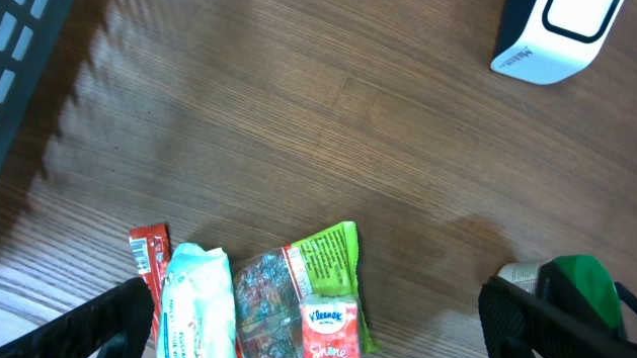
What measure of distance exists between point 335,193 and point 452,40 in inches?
8.75

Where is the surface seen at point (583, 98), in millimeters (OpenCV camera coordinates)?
(332, -101, 407)

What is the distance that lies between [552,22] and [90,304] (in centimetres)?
41.8

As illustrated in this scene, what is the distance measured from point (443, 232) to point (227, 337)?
248 mm

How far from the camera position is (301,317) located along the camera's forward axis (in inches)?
12.22

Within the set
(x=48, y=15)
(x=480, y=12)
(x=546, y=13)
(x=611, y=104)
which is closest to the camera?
(x=48, y=15)

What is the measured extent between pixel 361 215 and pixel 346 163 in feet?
0.19

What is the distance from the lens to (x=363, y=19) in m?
0.36

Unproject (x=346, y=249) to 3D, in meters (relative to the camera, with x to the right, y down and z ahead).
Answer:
(0.028, 0.068, 0.319)

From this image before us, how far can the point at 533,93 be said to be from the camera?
39.3 centimetres

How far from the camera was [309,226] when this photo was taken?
34.2cm

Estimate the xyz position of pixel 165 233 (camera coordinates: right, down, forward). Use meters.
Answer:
(-0.147, 0.052, 0.315)

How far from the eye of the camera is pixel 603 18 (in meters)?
0.33

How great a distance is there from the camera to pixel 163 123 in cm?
31.8

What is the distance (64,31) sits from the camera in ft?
0.99

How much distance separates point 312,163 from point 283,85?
86 millimetres

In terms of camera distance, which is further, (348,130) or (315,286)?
(348,130)

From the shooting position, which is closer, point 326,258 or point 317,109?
point 326,258

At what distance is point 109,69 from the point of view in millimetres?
310

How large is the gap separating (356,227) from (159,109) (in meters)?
0.23

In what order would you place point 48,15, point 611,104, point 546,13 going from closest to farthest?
1. point 48,15
2. point 546,13
3. point 611,104

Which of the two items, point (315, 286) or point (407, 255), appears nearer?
point (315, 286)

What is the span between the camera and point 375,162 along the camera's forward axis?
14.03 inches
